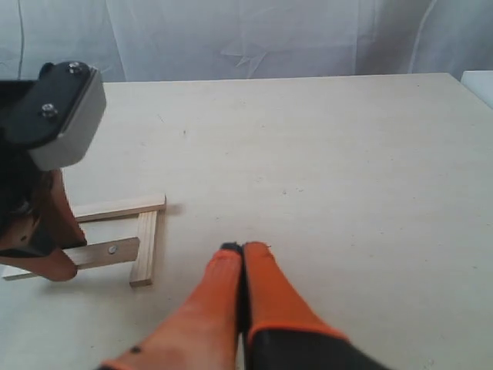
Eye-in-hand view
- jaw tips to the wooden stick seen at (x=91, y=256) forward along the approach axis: 157 millimeters.
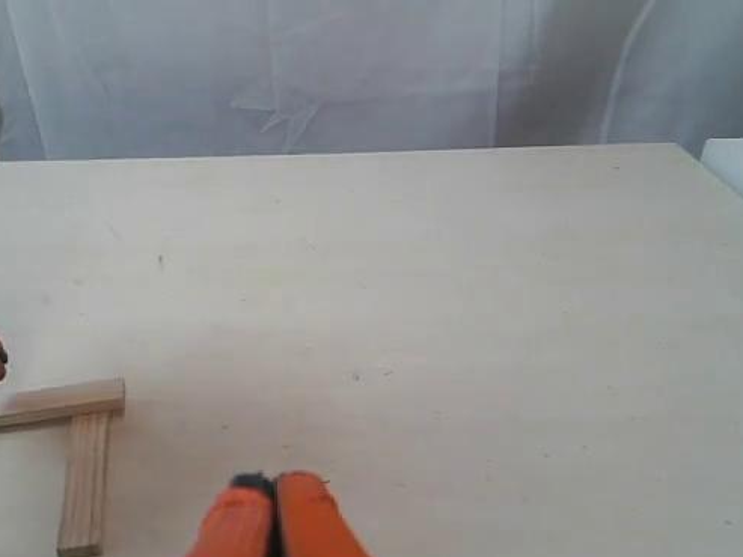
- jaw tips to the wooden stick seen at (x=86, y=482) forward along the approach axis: 200 millimeters.
